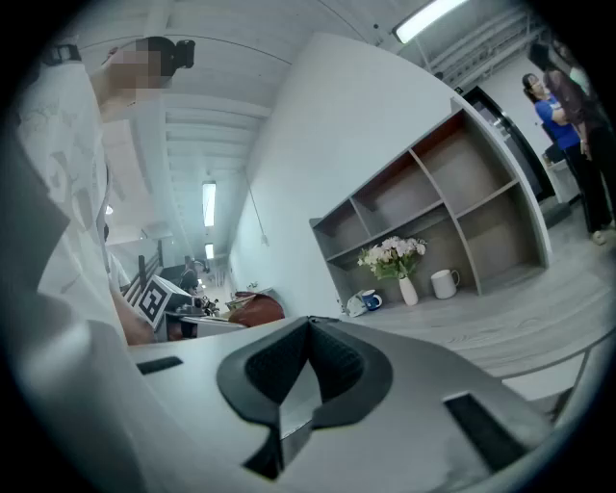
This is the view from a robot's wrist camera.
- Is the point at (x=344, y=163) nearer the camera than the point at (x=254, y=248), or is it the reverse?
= point at (x=344, y=163)
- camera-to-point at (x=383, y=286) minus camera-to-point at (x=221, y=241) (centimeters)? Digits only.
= -316.7
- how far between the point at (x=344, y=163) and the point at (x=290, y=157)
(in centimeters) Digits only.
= 60.7
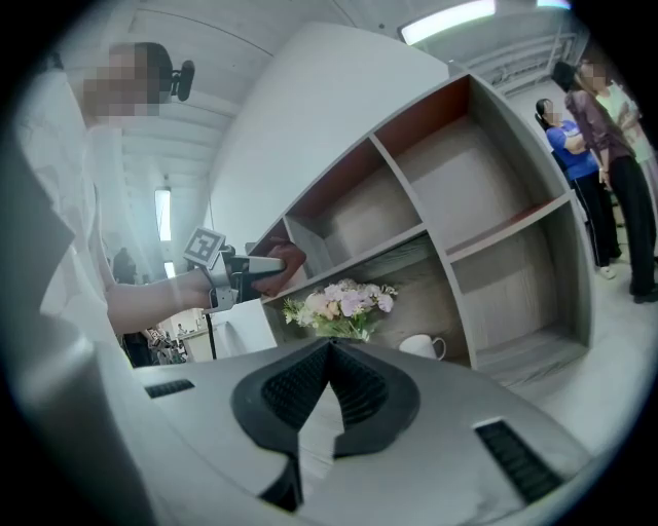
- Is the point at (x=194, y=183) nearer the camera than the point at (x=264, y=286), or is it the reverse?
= point at (x=264, y=286)
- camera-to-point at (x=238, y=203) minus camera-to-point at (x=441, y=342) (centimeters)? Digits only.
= 66.8
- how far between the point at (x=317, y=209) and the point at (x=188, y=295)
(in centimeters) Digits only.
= 41.1
